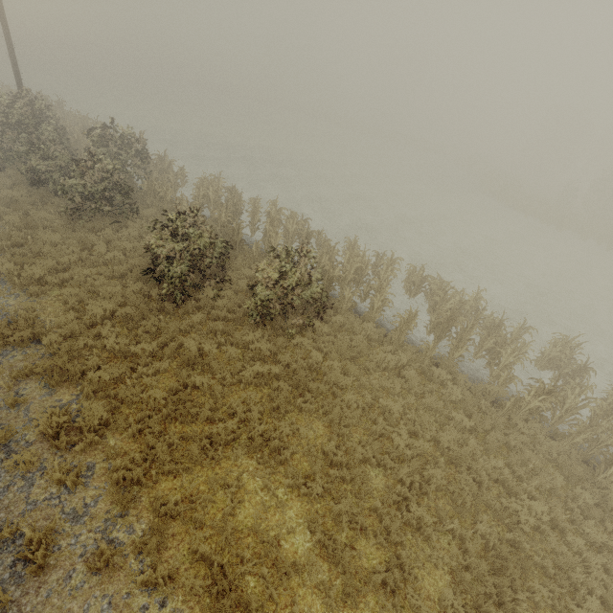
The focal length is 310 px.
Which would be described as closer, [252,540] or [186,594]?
[186,594]

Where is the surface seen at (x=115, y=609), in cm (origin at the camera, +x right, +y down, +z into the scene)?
(-294, 466, 471)

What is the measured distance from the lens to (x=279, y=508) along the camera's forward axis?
635 cm

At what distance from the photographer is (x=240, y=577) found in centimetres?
544

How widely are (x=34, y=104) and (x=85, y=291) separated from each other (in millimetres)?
15251

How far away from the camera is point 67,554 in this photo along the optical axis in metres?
5.09

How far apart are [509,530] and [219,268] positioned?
1141 cm

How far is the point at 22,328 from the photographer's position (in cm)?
797

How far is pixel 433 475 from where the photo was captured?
23.8 feet

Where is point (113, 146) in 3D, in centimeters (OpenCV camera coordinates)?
(-981, -815, 1558)

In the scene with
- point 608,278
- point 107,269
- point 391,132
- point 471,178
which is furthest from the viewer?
point 391,132

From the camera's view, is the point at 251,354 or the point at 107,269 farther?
the point at 107,269

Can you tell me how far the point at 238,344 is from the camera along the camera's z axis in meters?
9.71

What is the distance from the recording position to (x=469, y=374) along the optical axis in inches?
434

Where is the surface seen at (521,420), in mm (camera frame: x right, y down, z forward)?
(6320, 3364, 9008)

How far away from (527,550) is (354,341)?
20.9 feet

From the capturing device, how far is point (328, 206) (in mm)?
23094

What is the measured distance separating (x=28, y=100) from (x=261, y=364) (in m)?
18.9

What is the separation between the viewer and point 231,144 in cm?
3278

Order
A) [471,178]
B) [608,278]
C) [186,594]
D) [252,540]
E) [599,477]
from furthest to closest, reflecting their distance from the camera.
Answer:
[471,178] > [608,278] > [599,477] > [252,540] > [186,594]

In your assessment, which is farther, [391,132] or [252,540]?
[391,132]
